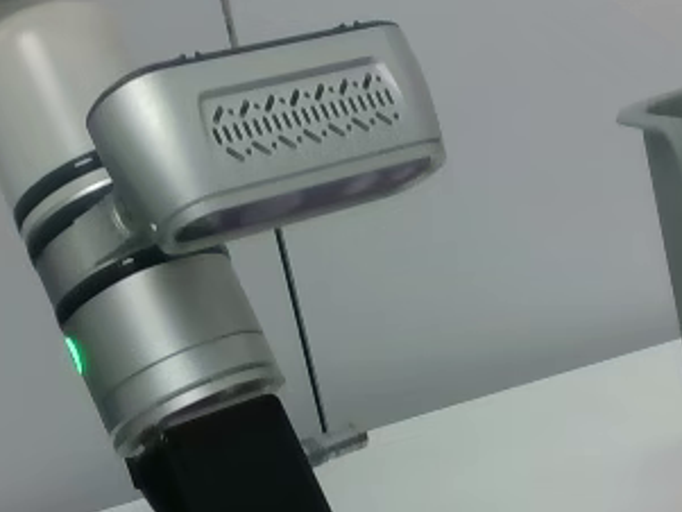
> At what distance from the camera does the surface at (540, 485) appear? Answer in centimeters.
~68.8cm
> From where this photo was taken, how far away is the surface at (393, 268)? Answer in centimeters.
~85.4cm
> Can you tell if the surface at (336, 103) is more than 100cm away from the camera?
No
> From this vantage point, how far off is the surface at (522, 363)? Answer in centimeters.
~88.4cm
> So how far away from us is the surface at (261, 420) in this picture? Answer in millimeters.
~405mm
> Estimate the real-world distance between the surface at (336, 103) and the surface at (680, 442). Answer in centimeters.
~37.8cm
